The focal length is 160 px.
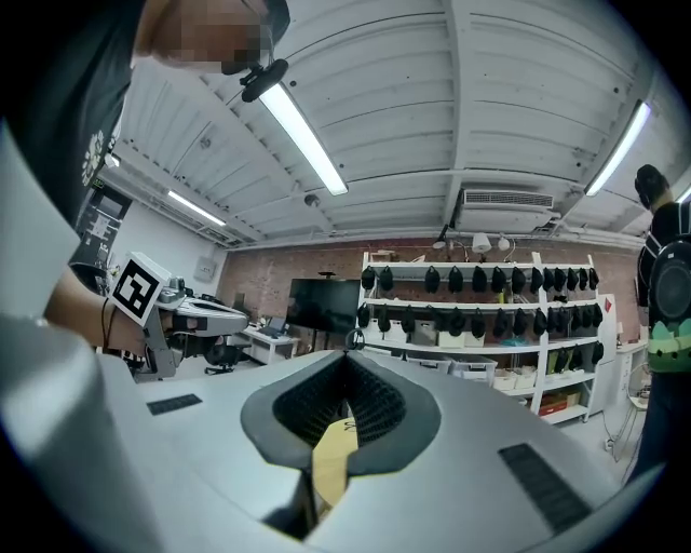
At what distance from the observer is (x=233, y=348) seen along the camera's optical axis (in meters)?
1.82

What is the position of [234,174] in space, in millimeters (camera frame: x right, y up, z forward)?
(-1691, 1483, 2006)

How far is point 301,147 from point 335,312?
6.234 feet

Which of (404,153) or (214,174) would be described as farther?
(214,174)

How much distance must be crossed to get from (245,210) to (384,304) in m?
3.13

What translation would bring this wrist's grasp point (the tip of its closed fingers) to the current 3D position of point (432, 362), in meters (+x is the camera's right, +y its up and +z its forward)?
(0.826, -0.805, 1.205)

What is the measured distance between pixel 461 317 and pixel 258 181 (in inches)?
123.13

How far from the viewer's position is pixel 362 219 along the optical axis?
2882 mm

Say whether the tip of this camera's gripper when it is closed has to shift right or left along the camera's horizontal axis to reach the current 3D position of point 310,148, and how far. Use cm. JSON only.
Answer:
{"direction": "left", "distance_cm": 29.8}

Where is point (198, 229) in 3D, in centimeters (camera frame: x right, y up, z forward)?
(-402.9, 114.0, 350.8)

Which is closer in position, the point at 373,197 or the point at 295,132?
the point at 295,132

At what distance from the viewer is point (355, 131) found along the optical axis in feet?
4.37

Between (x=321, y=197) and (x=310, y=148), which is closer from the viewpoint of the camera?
(x=310, y=148)

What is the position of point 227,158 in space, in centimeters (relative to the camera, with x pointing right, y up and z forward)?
(-162.7, 155.9, 169.2)

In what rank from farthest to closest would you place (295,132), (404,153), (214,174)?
(214,174) → (404,153) → (295,132)

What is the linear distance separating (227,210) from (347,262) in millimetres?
2881

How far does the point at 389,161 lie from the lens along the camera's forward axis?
1.63 m

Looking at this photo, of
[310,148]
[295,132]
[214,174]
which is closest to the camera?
[295,132]

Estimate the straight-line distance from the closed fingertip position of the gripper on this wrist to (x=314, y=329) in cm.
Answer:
226.8

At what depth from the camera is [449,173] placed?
1330mm

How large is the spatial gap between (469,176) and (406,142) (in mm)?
908

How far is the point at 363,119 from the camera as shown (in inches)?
47.21

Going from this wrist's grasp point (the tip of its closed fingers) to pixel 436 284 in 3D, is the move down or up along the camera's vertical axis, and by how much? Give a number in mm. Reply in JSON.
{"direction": "down", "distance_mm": 82}

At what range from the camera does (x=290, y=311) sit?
2440 millimetres

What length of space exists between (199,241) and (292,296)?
13.408 ft

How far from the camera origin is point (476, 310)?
1.30m

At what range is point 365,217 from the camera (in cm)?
281.0
